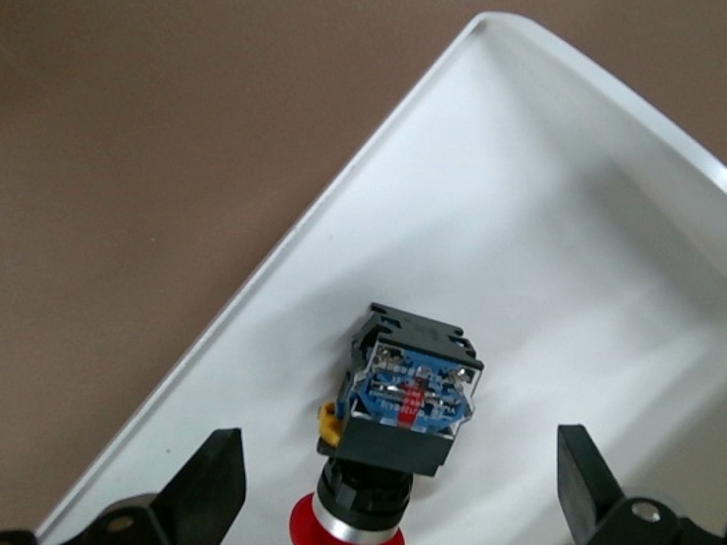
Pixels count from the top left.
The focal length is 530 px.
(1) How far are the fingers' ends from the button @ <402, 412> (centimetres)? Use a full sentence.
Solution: The straight-line distance between the gripper tips and the button @ <402, 412> is 1.5 centimetres.
